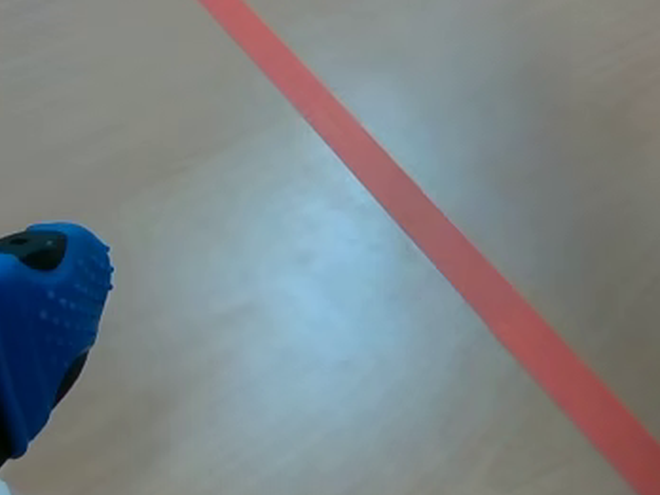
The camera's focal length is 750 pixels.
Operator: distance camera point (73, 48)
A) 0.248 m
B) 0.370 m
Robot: B)
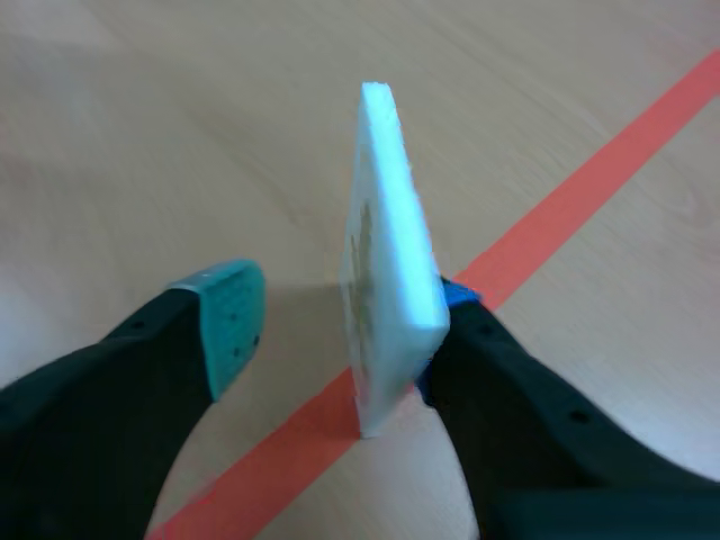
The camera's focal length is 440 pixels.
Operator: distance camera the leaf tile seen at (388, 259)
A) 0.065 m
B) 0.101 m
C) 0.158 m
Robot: A)
